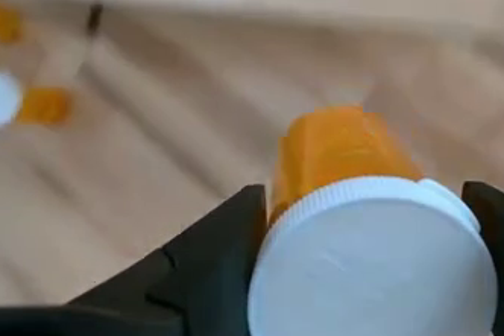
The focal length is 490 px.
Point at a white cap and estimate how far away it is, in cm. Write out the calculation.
Location: (372, 301)
Opposite edges: (252, 284), (495, 284)
Size in the image = 495 - 252 = 243 px
Actual size ~ 4.3 cm
Distance from the camera = focal length * actual size / size in the image = 490 * 4.3 / 243 = 8.7 cm
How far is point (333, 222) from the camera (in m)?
0.09
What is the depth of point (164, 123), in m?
0.44
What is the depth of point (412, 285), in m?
0.09
